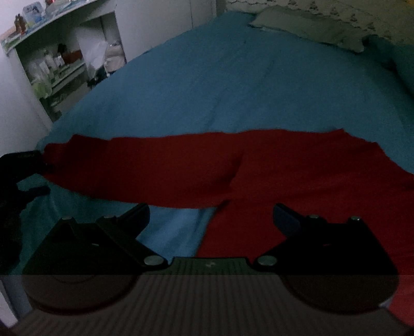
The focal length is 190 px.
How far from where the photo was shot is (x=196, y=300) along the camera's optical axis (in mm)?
45

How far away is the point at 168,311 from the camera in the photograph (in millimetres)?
41

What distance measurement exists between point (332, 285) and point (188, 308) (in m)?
0.04

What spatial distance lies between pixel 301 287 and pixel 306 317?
0.033 ft

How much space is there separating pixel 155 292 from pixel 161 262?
0.041ft

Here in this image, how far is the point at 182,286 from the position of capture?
0.05m

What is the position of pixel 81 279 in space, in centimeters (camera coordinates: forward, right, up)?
(4.6, -4.2, -3.4)

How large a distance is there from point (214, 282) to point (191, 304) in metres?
0.01

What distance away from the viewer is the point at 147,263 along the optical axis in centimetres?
5.8

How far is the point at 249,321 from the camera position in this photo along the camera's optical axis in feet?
0.13

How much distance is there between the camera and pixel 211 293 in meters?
0.05

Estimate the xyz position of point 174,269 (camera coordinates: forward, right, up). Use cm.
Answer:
(5.6, -1.2, -3.0)

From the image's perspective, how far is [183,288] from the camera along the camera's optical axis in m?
0.05

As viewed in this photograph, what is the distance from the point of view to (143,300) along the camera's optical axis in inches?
1.69
